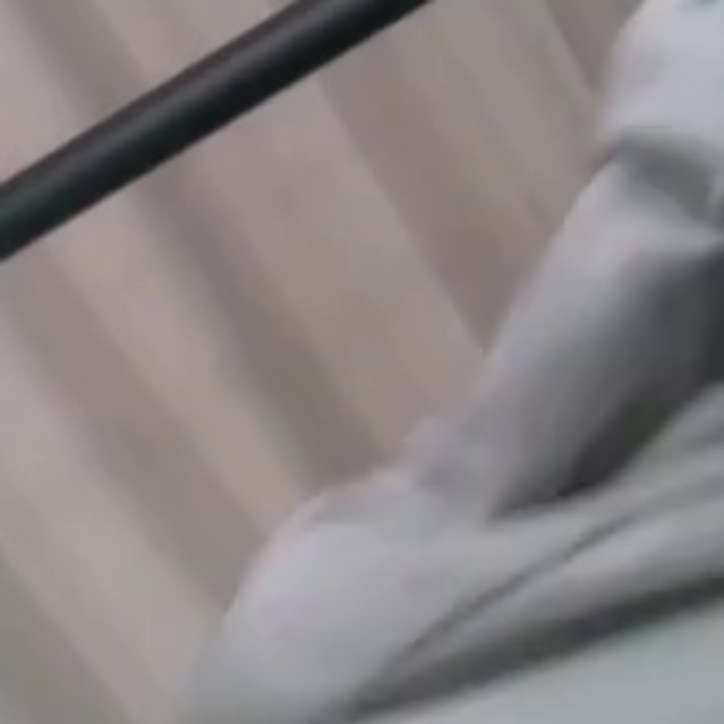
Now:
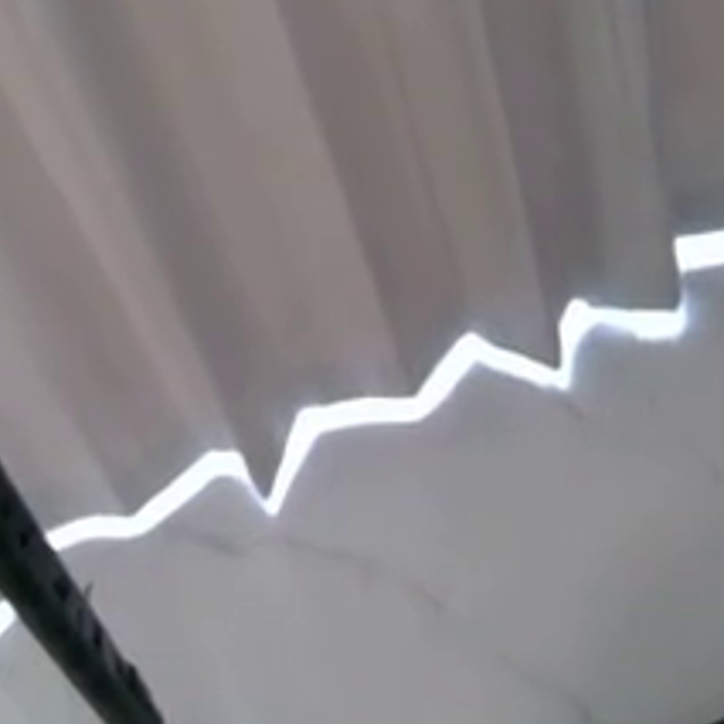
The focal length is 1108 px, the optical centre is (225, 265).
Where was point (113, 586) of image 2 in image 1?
out of view
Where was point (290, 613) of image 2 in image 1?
out of view
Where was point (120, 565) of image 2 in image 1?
out of view
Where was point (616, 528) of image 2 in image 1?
out of view
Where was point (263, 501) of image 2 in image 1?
out of view
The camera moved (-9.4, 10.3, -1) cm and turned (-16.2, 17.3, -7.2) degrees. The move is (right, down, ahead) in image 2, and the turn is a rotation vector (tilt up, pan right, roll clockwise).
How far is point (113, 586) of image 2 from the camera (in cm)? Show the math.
Match in image 1: out of view, so can't triangulate
Depth by eye ≈ 141.7 cm
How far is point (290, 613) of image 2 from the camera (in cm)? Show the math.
Match in image 1: out of view, so can't triangulate
Depth by eye ≈ 132.0 cm
